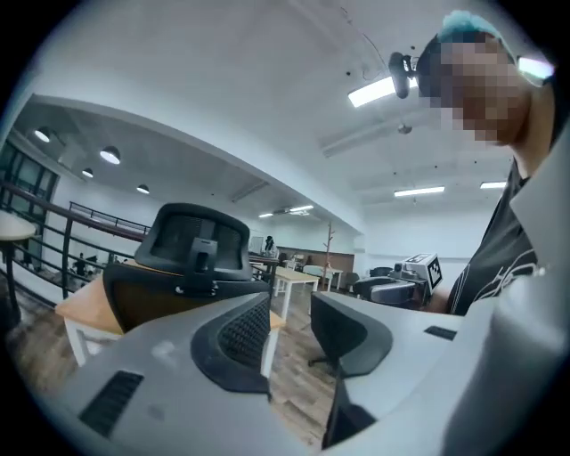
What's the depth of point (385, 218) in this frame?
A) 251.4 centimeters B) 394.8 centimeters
B) 394.8 centimeters
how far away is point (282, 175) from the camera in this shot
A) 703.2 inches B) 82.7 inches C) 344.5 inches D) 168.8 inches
B) 82.7 inches
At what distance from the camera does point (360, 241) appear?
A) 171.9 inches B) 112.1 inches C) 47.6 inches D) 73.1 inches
A) 171.9 inches
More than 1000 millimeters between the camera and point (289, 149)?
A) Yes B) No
A) Yes
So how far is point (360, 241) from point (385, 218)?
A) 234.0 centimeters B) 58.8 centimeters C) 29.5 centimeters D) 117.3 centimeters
D) 117.3 centimeters
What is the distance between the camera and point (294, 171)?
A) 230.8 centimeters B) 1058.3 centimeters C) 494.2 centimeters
A) 230.8 centimeters
